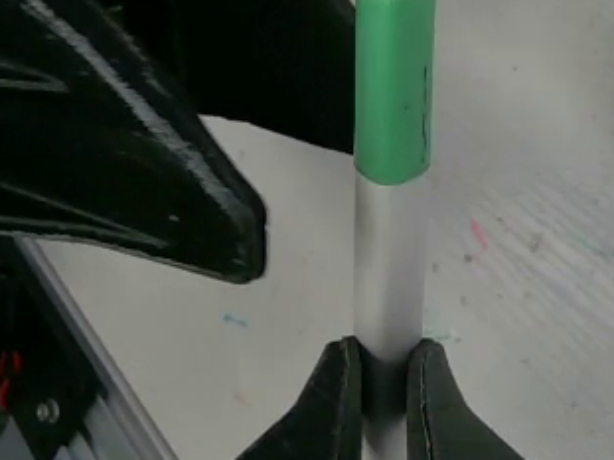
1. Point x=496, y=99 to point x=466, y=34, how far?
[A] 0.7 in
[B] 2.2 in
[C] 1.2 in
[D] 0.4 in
[C] 1.2 in
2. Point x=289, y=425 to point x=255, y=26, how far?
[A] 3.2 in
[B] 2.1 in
[A] 3.2 in
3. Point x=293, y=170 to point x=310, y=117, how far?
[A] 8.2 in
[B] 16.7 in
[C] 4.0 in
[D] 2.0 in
[A] 8.2 in
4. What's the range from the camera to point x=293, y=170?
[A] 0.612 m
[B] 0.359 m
[B] 0.359 m
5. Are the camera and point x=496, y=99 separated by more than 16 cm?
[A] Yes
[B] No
[A] Yes
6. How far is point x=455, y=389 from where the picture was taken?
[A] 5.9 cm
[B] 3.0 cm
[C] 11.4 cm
[C] 11.4 cm
